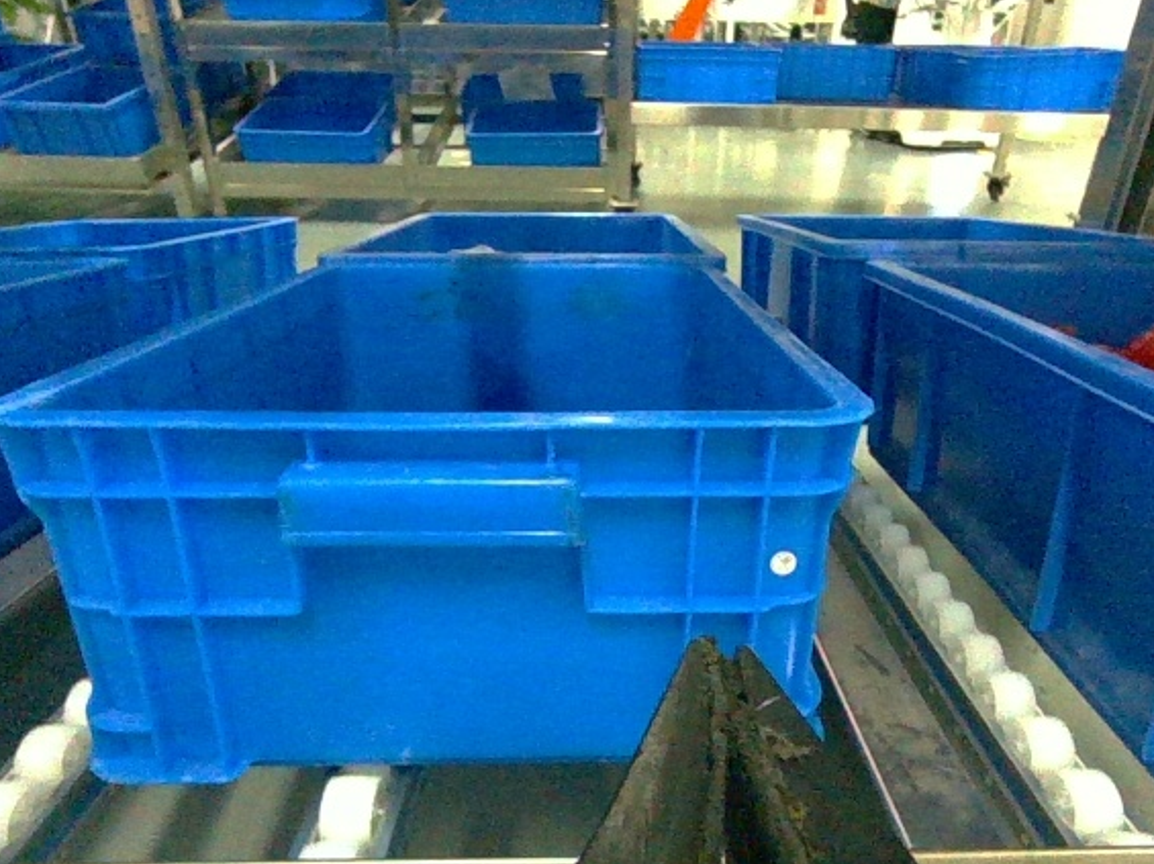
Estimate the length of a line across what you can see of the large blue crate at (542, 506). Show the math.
Physical size: about 29.6 cm
Endpoints: (48, 533), (845, 491)
Size in the image = sqrt((845 - 48)^2 + (533 - 491)^2) = 798 px
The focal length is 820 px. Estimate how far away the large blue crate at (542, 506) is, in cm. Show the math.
Depth = focal length * physical size / size in the image = 820 * 29.6 / 798 = 30.4 cm
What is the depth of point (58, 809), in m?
0.352
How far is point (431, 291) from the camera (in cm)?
67.2
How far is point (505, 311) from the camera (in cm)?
68.2
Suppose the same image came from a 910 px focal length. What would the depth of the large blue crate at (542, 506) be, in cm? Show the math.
Depth = focal length * physical size / size in the image = 910 * 29.6 / 798 = 33.8 cm
